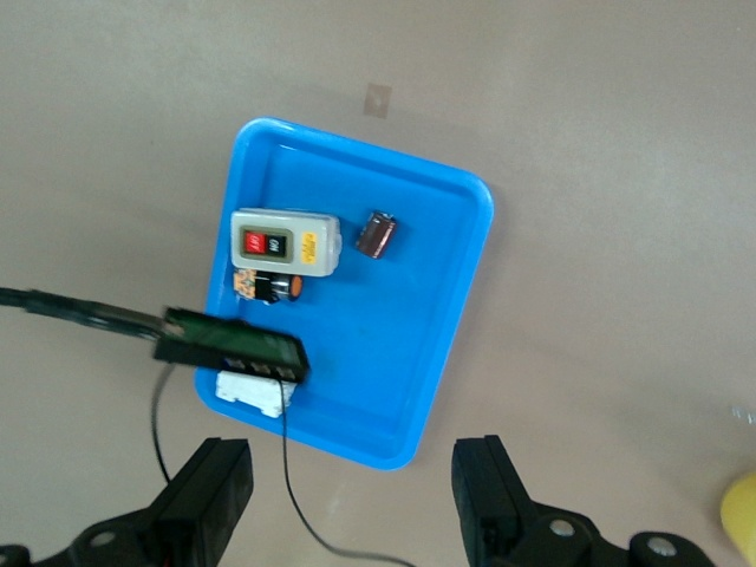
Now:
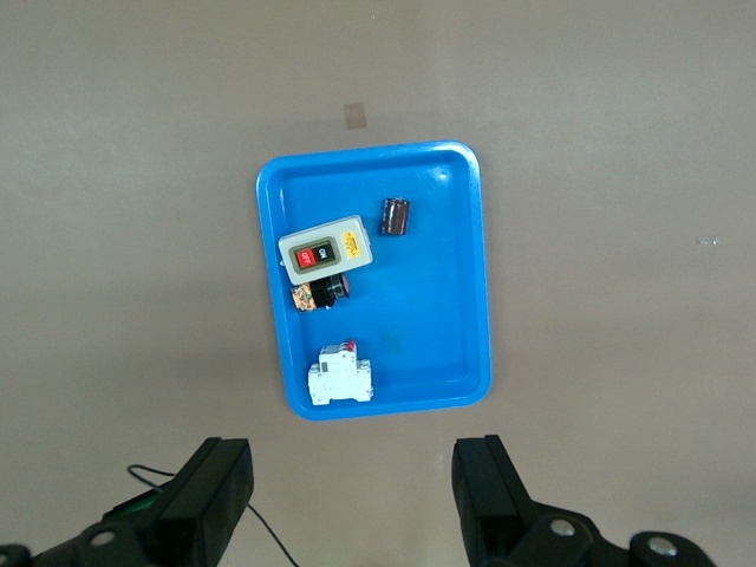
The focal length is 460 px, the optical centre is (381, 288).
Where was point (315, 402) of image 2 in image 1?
[220, 394]
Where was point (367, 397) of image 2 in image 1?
[275, 413]
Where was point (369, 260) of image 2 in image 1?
[324, 272]
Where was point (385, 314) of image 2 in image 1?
[331, 334]
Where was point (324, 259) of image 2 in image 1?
[273, 252]
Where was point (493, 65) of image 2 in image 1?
[563, 100]
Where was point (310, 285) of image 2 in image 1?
[256, 272]
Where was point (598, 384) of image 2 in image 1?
hidden
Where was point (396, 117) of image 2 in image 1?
[423, 120]
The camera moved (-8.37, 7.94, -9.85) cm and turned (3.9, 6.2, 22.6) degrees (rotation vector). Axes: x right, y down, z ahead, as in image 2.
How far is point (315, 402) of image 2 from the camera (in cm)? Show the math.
In image 1: (220, 394)
Lens distortion: small
Corrected for the turn = (220, 394) rotated by (-3.9, -6.2, -22.6) degrees = (223, 500)
Disparity in y = 500 - 402 = 98 px
Pixels from centre = 500 - 288 = 212 px
Depth = (focal length × move down - pixels from centre × move ahead) / disparity = (460 × 7.94 - 212 × (-9.85)) / 98 = (3652.4 - (-2088.2)) / 98 = 5740.6 / 98 = 58.6 cm
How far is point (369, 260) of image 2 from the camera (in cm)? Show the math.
In image 1: (324, 272)
Lens distortion: small
Corrected for the turn = (324, 272) rotated by (-3.9, -6.2, -22.6) degrees = (278, 336)
Disparity in x = 278 - 369 = -91 px
Pixels from centre = 278 - 381 = -103 px
Depth = (focal length × move right - pixels from centre × move ahead) / disparity = (460 × (-8.37) - (-103) × (-9.85)) / (-91) = (-3850.2 - 1014.55) / (-91) = -4864.75 / (-91) = 53.5 cm
